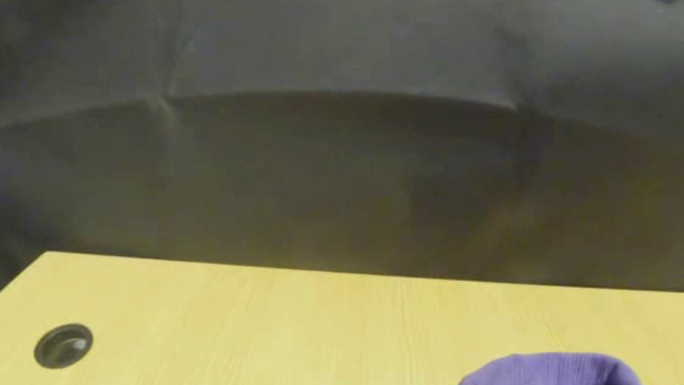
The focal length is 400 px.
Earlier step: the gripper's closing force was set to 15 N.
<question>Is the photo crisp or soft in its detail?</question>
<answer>The photo is rather soft, with little fine detail.</answer>
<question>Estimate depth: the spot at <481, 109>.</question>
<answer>31.0 centimeters</answer>
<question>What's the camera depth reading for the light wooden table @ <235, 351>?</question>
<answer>25.2 centimeters</answer>
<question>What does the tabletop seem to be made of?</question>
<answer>Light wood or wood-effect board</answer>
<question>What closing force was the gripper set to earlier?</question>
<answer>The gripper's closing force was set to 15 N.</answer>
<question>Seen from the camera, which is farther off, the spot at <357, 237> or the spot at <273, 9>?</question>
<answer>The spot at <357, 237></answer>
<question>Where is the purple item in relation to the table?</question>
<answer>The purple item is at the bottom edge of the view, in front of part of the tabletop.</answer>
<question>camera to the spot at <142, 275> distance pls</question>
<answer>34.6 centimeters</answer>
